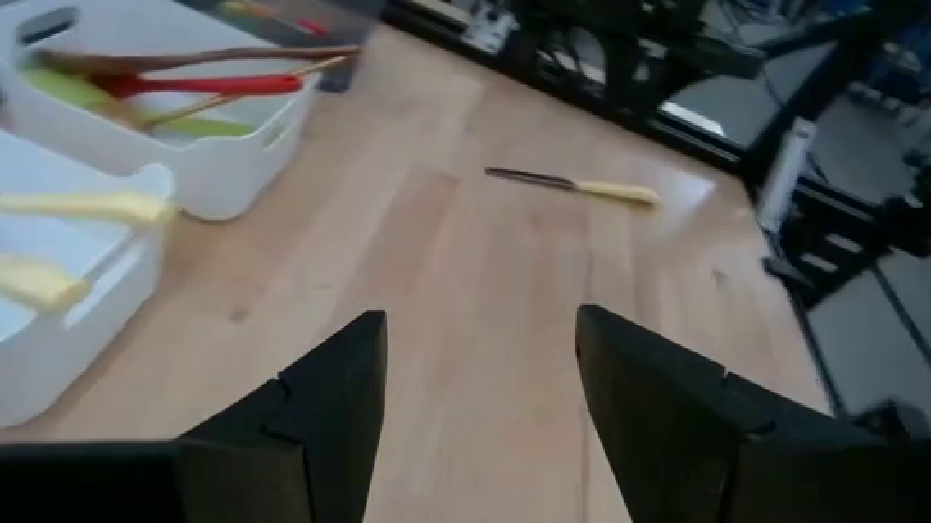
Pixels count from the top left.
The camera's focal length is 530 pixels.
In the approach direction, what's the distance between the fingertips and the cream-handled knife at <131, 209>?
approximately 14.3 cm
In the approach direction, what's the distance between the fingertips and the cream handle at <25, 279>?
approximately 9.8 cm
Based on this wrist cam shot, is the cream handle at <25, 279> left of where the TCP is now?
yes
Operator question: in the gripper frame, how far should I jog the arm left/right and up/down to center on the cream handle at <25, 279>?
left by 17.6 cm, down by 3.6 cm
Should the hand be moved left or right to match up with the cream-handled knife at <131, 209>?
left
